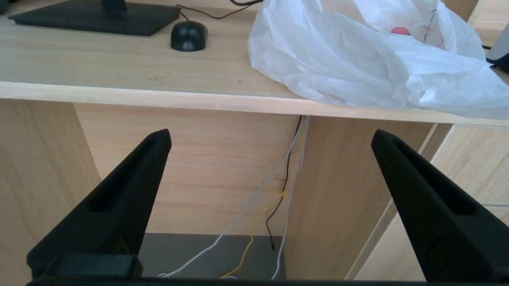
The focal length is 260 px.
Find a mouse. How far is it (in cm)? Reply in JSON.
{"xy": [189, 30], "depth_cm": 36.8}
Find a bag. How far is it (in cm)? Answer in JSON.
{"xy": [342, 56], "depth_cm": 23.5}
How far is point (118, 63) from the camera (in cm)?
31.3
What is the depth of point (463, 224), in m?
0.075
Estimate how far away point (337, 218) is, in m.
0.581
